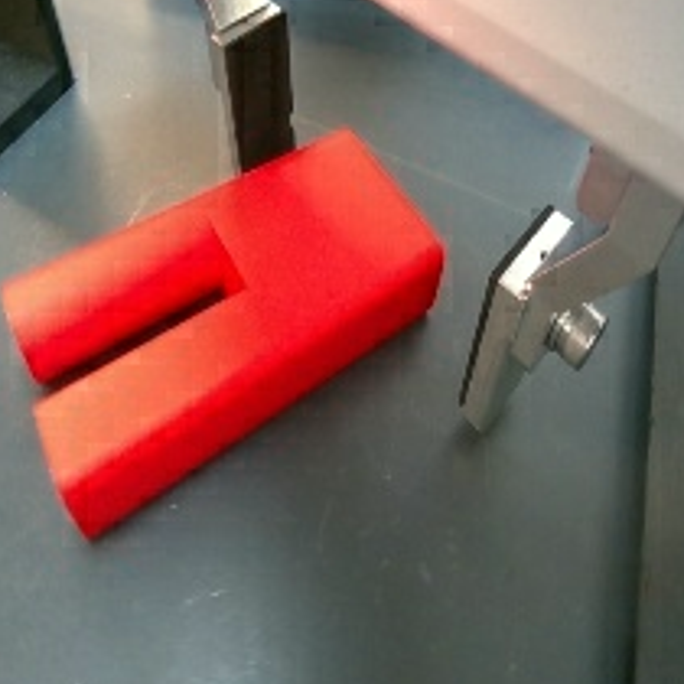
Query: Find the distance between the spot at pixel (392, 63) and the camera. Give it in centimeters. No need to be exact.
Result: 21 cm
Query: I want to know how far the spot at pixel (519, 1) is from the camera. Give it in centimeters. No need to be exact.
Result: 7 cm
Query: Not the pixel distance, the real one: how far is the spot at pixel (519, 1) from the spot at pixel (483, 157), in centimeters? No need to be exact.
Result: 13 cm
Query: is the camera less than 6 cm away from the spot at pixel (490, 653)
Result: nope
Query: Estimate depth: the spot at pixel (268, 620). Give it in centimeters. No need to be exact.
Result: 11 cm
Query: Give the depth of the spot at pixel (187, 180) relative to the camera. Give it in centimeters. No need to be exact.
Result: 17 cm
